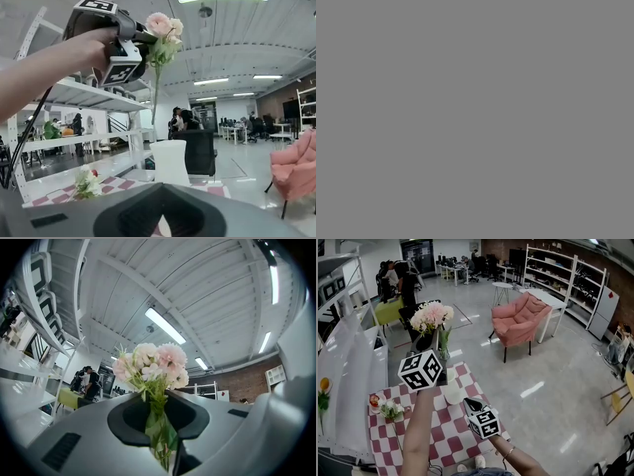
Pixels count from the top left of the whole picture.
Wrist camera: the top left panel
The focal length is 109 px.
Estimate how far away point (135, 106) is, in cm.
173.7
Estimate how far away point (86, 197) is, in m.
0.38
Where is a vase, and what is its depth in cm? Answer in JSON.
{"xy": [171, 162], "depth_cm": 20.4}
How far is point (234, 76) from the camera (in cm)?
384.9
